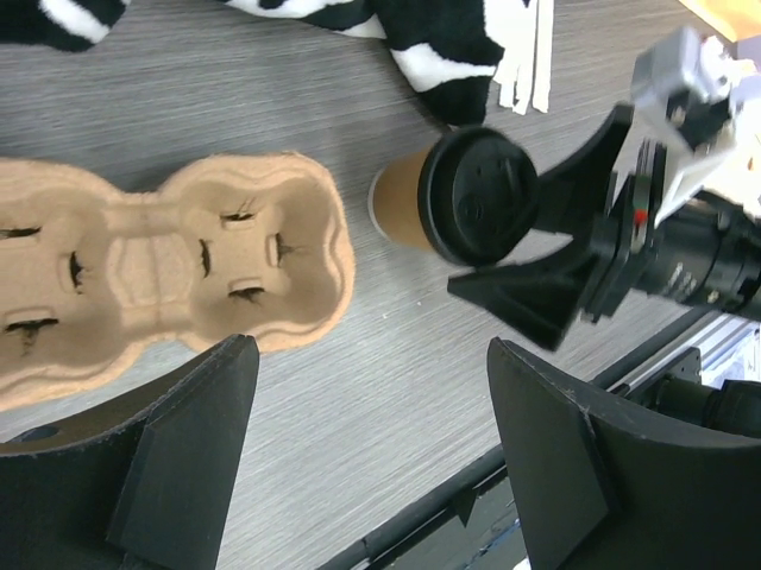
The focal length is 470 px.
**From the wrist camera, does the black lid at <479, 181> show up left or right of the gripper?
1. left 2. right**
2.

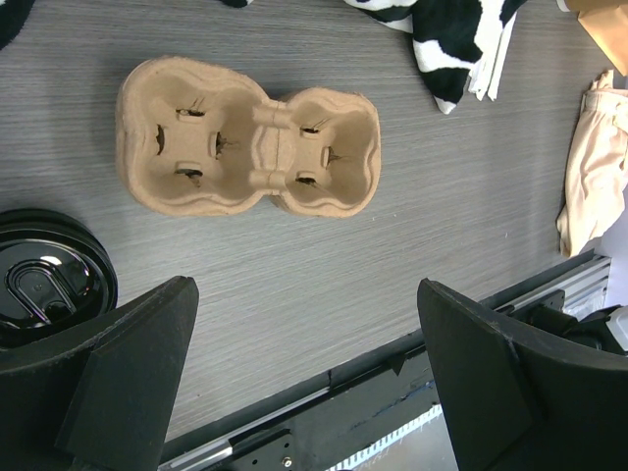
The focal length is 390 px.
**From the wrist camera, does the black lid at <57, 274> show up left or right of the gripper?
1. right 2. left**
2.

